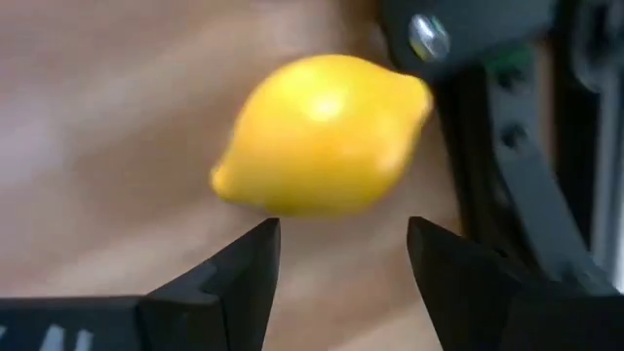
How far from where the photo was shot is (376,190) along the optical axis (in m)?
0.09

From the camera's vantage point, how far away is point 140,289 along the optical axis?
4.49 inches

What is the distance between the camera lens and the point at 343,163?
8.4 centimetres

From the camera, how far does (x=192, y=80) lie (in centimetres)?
9.5

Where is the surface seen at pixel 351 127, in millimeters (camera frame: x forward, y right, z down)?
(83, 9, -13)

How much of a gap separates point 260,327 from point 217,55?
0.08 metres

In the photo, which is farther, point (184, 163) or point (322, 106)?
point (184, 163)

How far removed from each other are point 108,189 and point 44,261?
0.03m

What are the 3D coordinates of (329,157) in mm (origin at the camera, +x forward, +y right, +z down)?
(84, 3, -5)

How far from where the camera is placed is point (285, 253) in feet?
0.41

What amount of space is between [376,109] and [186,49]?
0.190ft

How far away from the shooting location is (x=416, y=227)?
0.315 ft

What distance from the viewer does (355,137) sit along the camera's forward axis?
8.3 cm

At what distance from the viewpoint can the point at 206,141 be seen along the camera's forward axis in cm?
10.2

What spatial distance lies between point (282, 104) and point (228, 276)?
0.147 feet

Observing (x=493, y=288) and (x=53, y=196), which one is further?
(x=53, y=196)

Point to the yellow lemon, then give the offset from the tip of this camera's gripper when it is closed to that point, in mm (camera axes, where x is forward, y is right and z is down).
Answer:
(322, 134), offset (-27, -10, -30)
